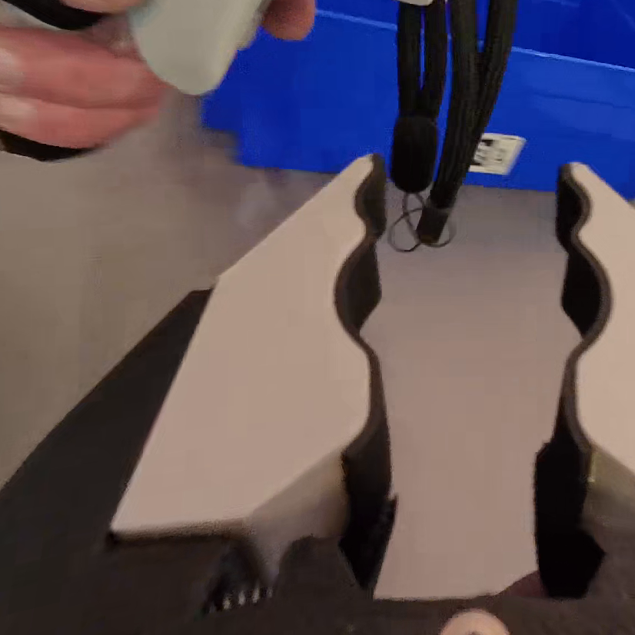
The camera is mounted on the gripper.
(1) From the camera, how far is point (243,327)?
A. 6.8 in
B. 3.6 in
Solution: B.
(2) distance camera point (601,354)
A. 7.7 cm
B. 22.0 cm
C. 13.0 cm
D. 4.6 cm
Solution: A.
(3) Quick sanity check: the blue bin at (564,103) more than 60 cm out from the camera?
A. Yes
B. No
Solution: B.
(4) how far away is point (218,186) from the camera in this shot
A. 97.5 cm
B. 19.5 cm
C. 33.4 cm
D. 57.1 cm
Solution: C.
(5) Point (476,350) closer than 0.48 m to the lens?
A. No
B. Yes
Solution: B.
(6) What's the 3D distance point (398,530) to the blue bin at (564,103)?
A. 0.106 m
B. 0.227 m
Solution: B.
